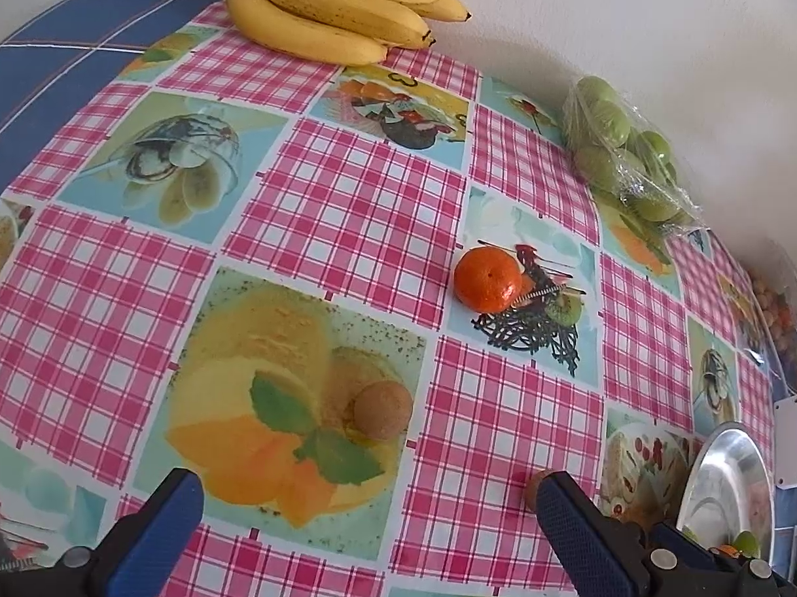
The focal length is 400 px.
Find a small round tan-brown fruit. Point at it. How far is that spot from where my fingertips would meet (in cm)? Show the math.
Where the fingertips would meet: at (365, 458), depth: about 13.1 cm
Small round tan-brown fruit: at (383, 408), depth: about 16.9 cm
Ahead = object depth - fingertip depth = 16.9 - 13.1 = 3.8 cm
Right of the fingertips: about 0.7 cm
Down from the fingertips: about -1.2 cm
Distance = sqrt(ahead^2 + right^2 + down^2) = sqrt(3.8^2 + 0.7^2 + (-1.2)^2) = 4.0 cm
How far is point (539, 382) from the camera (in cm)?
22.0
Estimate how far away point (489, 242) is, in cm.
24.7
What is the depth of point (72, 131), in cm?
19.6
